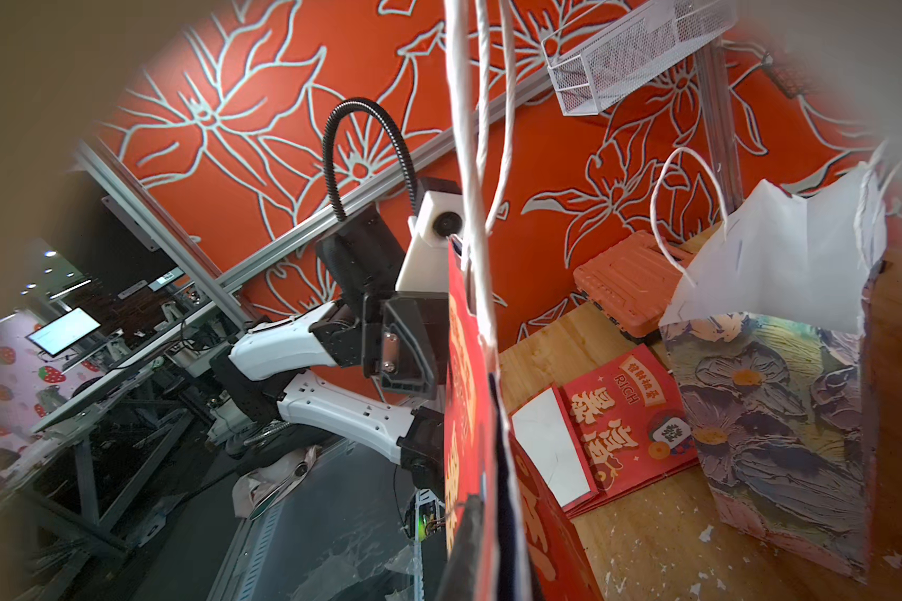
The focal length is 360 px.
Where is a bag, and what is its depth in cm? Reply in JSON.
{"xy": [761, 325], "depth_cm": 23.5}
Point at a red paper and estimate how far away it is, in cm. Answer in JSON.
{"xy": [627, 414], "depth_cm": 54.2}
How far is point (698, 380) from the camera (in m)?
0.280
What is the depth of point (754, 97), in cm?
67.0
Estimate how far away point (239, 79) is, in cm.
57.5
